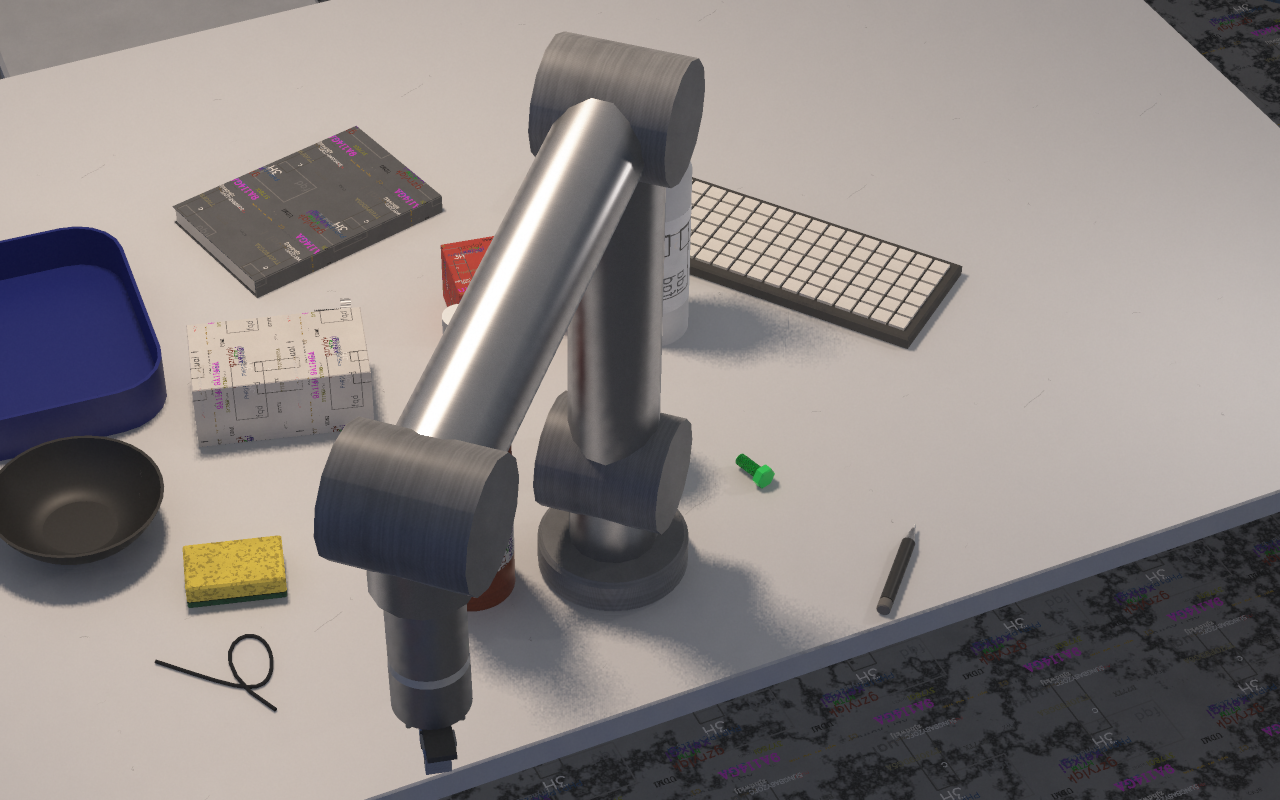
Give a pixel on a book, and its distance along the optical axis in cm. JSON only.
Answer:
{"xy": [307, 210], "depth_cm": 277.7}

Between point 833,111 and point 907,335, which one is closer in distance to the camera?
point 907,335

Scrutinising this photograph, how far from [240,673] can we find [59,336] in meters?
0.48

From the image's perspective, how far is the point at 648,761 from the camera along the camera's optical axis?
11.131ft

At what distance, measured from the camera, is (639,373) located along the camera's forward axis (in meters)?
2.26

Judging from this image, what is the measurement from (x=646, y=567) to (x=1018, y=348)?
492 mm

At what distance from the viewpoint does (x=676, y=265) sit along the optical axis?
2601 millimetres

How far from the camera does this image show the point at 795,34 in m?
3.06

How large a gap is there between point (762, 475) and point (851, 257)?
1.090 feet

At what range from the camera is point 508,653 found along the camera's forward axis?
7.728 ft

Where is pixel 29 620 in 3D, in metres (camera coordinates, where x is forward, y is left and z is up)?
(2.379, 0.524, -0.189)

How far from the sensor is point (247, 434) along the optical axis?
2.54m

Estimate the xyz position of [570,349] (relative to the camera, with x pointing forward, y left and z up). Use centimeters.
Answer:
(226.6, 5.7, 4.1)

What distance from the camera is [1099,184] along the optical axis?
285.7 centimetres

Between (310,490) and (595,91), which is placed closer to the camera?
(595,91)

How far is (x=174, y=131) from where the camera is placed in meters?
2.91

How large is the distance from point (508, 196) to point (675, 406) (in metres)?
0.36

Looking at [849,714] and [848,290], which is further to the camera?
[849,714]
